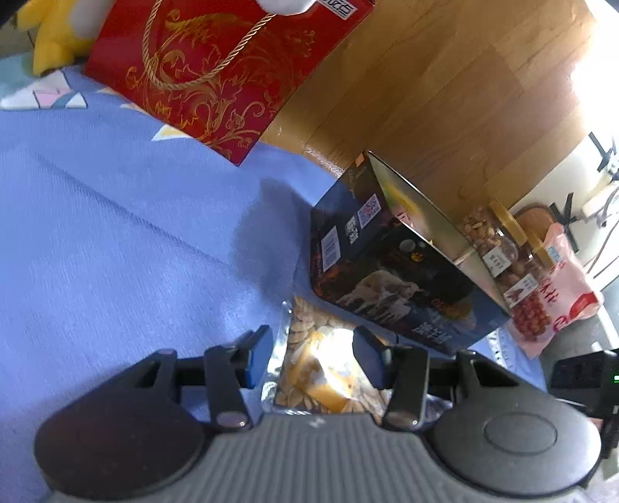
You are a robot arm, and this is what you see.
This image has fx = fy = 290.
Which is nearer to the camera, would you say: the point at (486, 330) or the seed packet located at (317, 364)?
seed packet located at (317, 364)
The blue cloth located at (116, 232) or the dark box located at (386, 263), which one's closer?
blue cloth
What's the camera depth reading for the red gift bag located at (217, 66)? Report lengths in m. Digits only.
0.176
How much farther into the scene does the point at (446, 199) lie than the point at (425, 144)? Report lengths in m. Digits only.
0.066
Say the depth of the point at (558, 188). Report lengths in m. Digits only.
0.384
